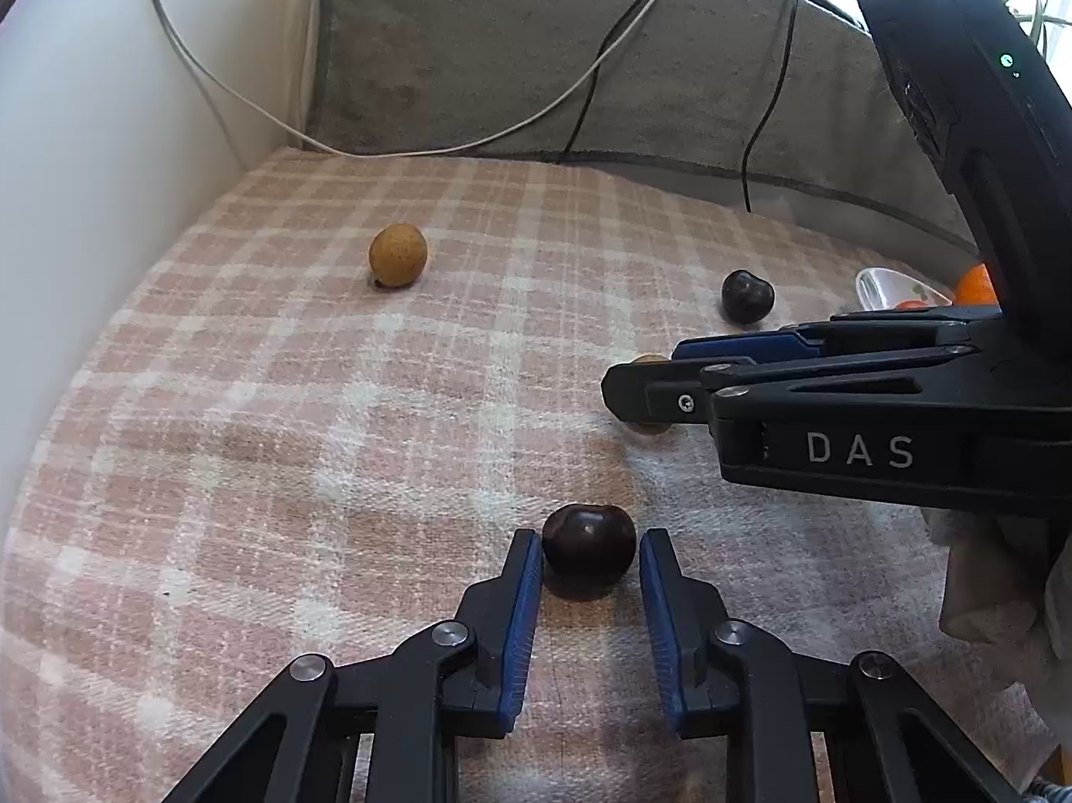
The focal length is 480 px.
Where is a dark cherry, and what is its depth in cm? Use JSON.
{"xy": [590, 535], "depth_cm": 11.7}
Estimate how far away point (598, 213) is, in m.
0.276
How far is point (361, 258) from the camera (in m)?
0.201
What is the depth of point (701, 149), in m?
0.332
